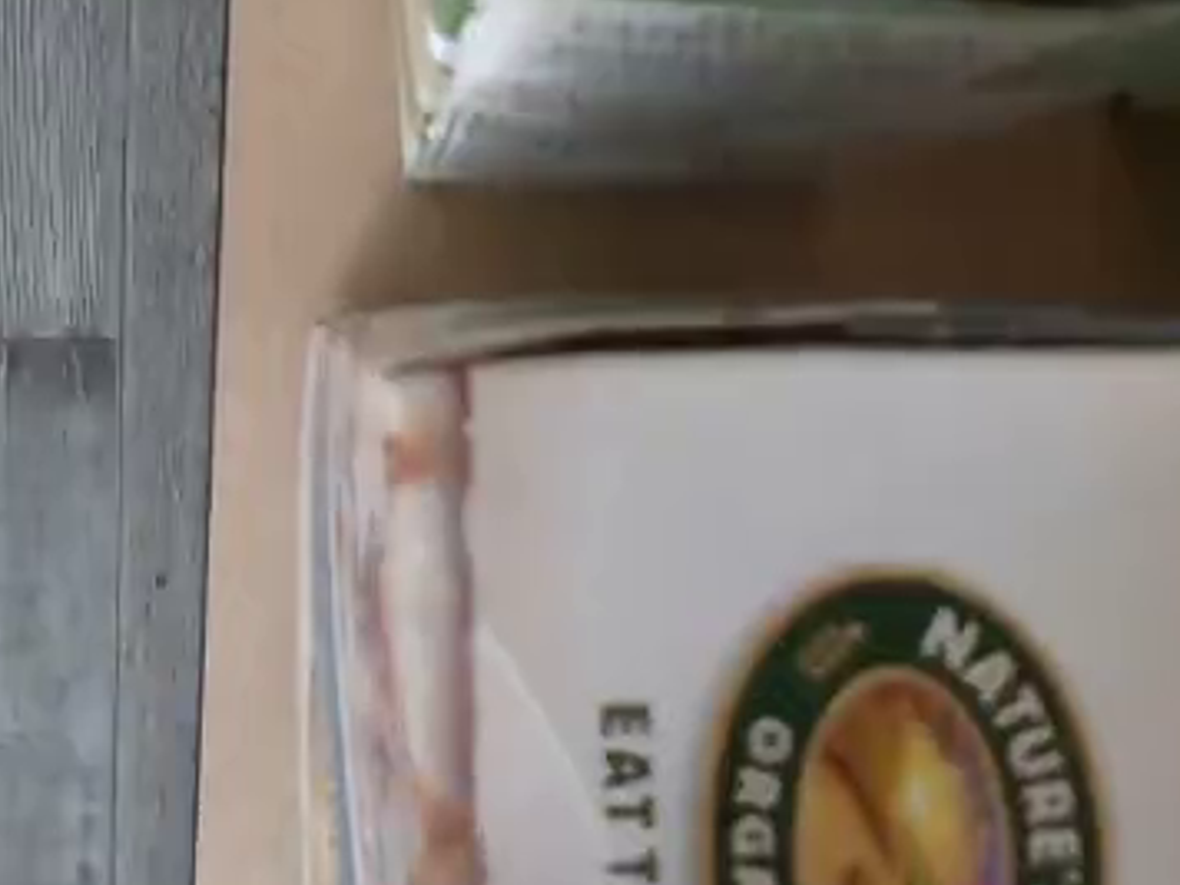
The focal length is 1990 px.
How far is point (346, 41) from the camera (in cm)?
31.4
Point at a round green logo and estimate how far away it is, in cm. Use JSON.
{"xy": [909, 836], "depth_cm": 10.7}
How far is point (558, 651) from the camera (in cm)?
10.8
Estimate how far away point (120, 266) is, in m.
0.393
